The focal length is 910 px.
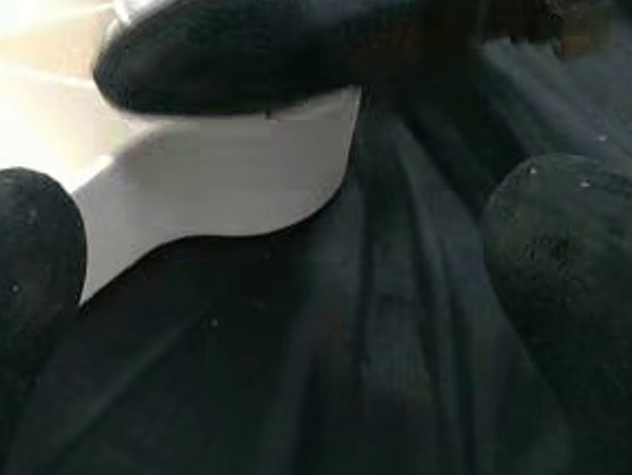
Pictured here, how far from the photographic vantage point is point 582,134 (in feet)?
0.749

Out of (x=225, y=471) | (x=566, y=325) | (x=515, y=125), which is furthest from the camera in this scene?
(x=515, y=125)

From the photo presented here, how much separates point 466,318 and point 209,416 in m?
0.057

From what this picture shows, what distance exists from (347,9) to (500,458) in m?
0.092

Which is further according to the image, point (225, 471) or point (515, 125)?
point (515, 125)

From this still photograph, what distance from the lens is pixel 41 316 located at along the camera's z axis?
0.082 meters

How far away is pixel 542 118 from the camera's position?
229mm

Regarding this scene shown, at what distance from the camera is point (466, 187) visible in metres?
0.216

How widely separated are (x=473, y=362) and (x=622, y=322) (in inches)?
4.30

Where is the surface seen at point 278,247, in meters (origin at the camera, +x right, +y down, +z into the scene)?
(-0.009, 0.002, 0.195)

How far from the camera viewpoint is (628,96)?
0.243 m

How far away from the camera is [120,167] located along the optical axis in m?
0.151

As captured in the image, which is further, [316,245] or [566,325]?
[316,245]

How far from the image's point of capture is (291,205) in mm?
186

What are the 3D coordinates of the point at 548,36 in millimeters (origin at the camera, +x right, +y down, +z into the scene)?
(36, -31, 140)

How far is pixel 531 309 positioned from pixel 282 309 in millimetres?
99

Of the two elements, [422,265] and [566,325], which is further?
[422,265]

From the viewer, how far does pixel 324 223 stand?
201mm

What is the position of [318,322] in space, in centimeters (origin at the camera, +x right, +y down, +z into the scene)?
(0.0, 1.7, 18.5)

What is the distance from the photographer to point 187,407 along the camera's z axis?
6.71 inches

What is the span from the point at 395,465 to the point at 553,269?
9.0cm

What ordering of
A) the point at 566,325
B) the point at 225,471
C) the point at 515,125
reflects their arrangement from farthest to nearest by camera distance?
1. the point at 515,125
2. the point at 225,471
3. the point at 566,325

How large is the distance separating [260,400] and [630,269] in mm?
107
